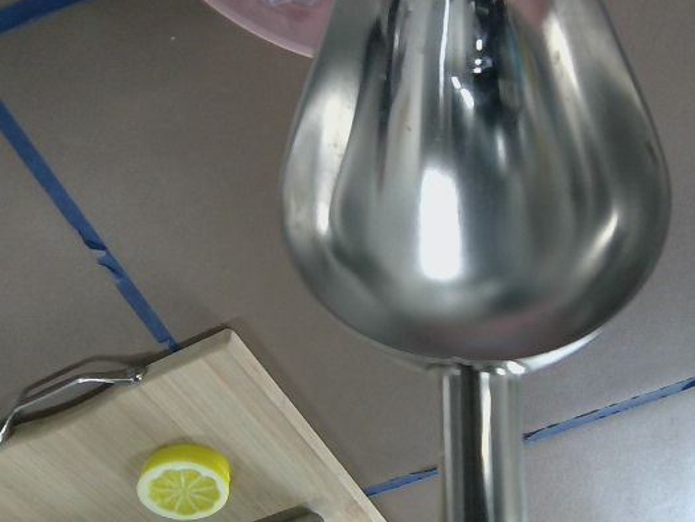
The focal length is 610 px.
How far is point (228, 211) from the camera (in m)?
0.358
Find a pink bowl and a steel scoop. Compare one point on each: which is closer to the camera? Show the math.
Pink bowl: pixel (293, 27), depth: about 23.0 cm
Steel scoop: pixel (474, 195), depth: about 12.0 cm
Comparison: 12.0 < 23.0
Closer to the camera: steel scoop
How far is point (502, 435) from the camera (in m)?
0.122
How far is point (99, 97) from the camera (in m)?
0.318
